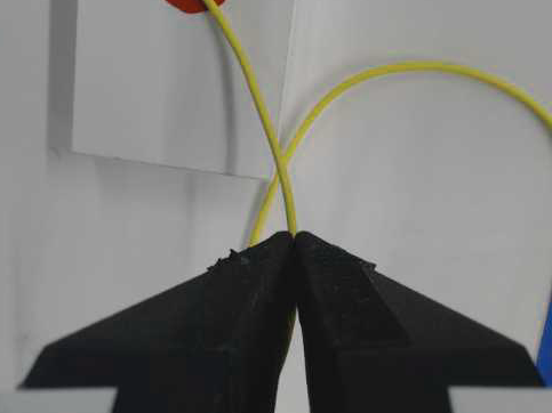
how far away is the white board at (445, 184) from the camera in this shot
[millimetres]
Approx. 220 mm.
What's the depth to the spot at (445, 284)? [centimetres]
Approx. 22.8 cm.
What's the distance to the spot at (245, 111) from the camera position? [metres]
Approx. 0.194 m.
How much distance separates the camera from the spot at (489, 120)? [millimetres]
Approx. 215 mm.
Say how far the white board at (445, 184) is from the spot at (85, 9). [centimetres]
Approx. 11.4 cm.
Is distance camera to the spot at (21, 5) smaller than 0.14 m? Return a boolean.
False
